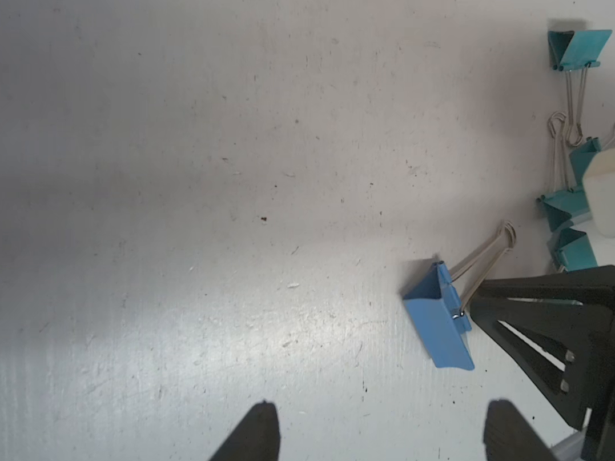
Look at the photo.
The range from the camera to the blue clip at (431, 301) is 8.3 inches.
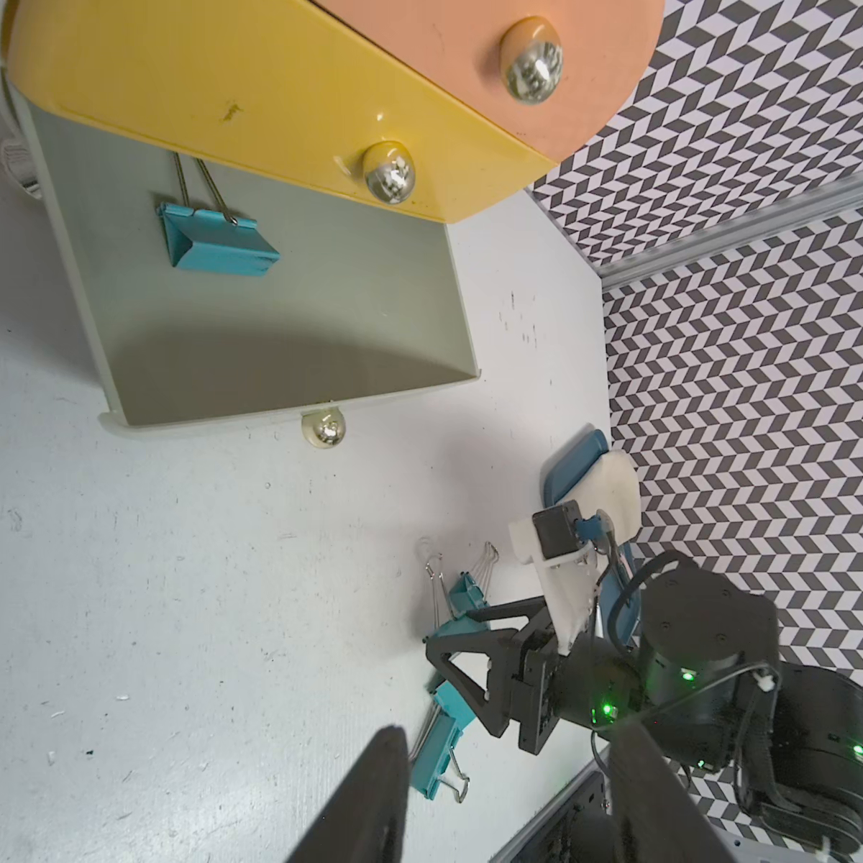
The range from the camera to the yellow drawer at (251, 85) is 6.2 inches.
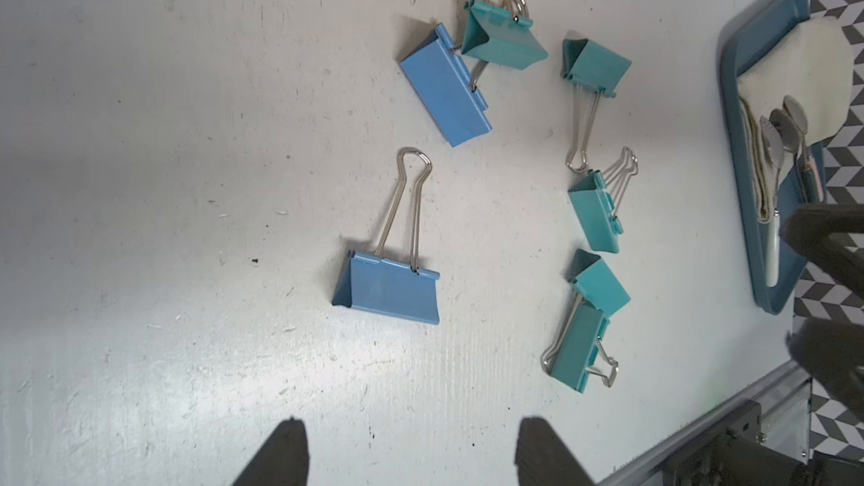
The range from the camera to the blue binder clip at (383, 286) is 7.9 inches.
